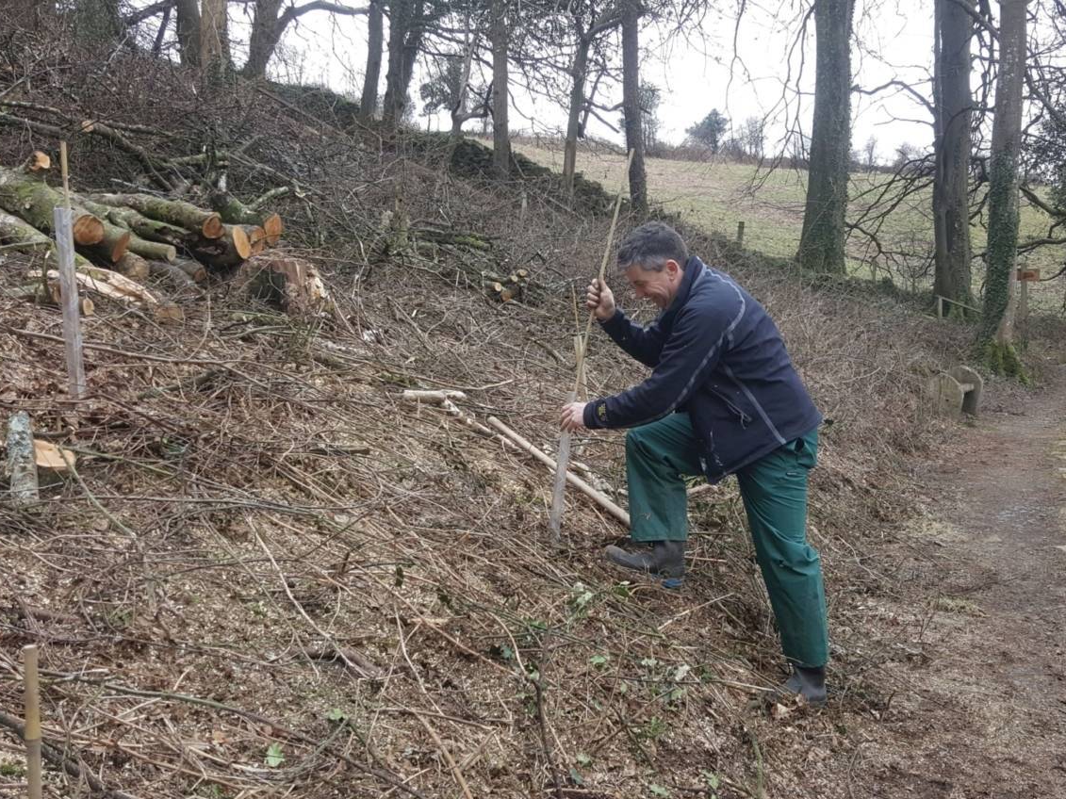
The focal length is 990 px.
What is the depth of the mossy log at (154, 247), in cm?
650.4
